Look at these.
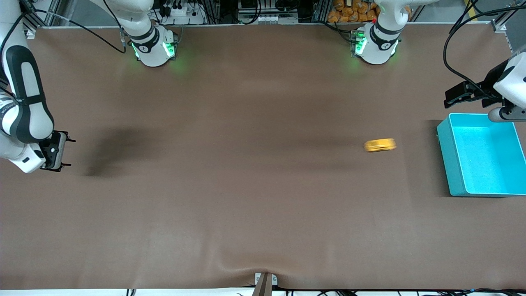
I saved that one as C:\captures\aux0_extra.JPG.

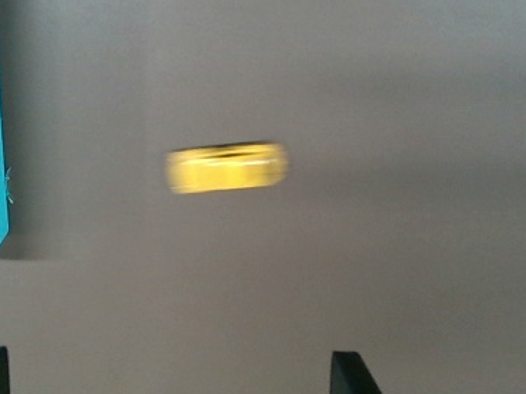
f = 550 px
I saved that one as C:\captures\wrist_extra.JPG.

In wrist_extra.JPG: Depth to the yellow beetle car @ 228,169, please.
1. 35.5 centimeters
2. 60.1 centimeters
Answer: 2
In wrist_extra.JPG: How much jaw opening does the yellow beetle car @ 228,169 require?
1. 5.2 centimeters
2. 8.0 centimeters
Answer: 1
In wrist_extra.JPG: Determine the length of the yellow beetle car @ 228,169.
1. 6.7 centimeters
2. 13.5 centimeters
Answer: 2
